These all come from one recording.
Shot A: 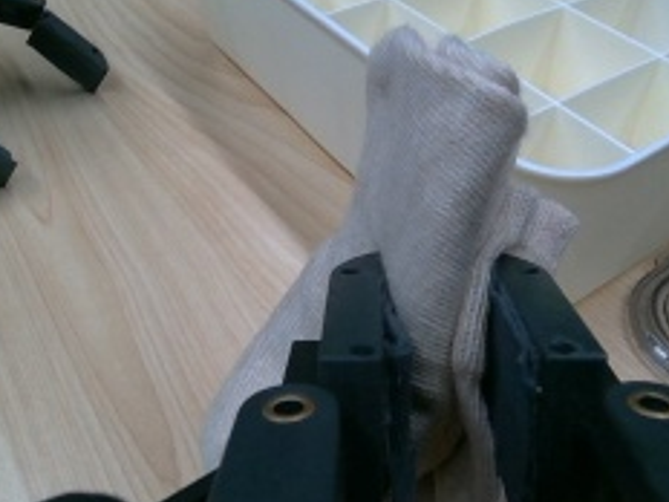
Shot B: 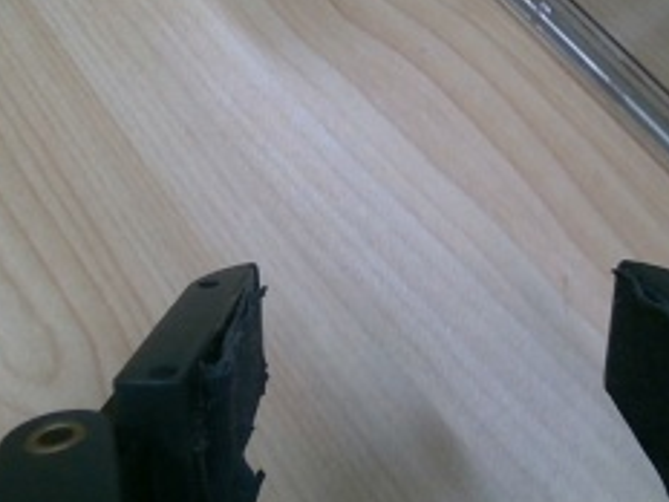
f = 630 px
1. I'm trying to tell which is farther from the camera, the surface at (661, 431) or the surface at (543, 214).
the surface at (543, 214)
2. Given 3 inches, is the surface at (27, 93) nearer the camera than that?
no
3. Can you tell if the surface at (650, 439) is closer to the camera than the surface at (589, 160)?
yes
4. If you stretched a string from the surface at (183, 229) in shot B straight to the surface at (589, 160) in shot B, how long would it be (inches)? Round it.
4 inches
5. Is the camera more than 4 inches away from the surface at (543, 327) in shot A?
no
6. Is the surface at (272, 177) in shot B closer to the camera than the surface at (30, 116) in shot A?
yes
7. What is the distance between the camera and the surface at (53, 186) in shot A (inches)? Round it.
12 inches
